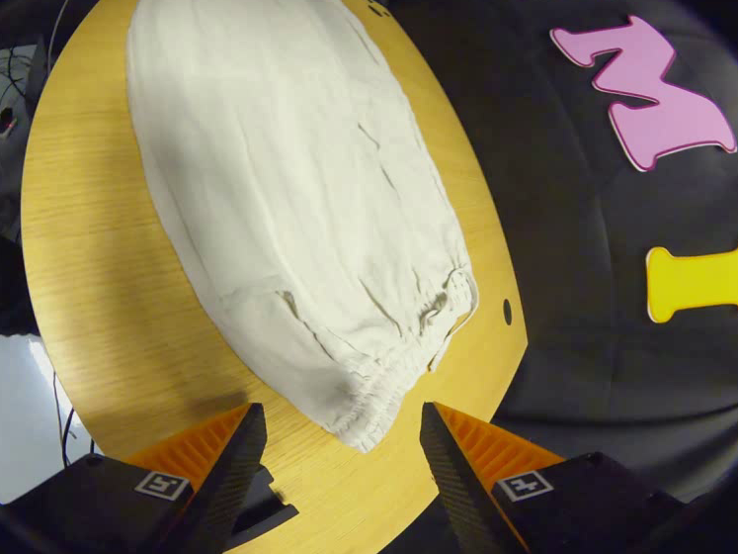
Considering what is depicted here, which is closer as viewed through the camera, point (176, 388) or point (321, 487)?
point (176, 388)

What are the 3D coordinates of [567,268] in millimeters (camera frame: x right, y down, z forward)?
(417, -17, 565)

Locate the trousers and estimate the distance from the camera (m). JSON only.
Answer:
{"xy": [292, 174], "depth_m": 0.187}

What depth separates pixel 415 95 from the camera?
0.432 metres

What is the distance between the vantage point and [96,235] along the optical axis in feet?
0.313

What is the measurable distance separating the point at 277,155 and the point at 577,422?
0.804 m

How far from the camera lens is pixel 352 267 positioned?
0.215m

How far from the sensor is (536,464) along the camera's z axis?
0.249 ft

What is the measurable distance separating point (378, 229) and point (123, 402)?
0.220 meters

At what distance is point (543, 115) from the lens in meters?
0.473

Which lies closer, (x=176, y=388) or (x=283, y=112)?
(x=176, y=388)

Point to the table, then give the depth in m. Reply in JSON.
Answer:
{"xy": [105, 283], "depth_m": 0.097}

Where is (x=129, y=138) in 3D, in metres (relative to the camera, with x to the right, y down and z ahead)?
(-0.118, -0.079, 0.109)

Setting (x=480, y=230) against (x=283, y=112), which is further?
(x=480, y=230)

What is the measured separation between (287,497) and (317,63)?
1.287 feet

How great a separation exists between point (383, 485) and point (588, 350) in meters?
0.605

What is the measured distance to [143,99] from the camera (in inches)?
4.26

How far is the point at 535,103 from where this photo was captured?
0.471m

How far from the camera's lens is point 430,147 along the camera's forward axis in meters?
0.407
